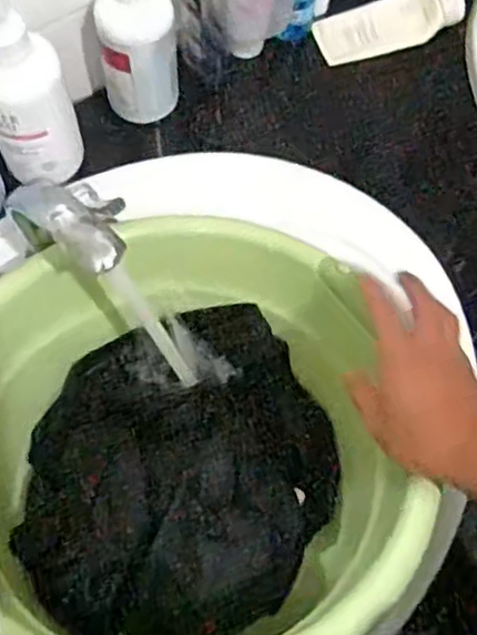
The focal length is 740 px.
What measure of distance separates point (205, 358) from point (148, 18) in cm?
29.9

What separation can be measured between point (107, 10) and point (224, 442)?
376 millimetres

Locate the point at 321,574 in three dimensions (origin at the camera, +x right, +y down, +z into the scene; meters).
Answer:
(0.066, 0.200, 0.611)

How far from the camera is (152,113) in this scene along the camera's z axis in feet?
2.29

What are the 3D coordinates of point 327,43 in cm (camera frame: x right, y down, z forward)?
(9.5, -29.2, 76.0)

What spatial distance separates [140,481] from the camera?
2.006 ft

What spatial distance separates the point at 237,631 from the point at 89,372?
234mm

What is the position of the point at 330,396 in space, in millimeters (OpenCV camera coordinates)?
(80, 66, 654)

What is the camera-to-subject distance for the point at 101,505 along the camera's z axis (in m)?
0.59

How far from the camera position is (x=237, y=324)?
684mm

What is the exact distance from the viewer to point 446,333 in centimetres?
53.6

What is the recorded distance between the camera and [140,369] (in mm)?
653

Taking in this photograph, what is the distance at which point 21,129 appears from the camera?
1.962 feet

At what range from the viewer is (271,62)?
0.77 metres

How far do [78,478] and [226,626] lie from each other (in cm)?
15.7

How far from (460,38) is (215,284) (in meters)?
0.38

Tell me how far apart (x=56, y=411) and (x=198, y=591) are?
182mm

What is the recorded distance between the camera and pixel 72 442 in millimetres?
615
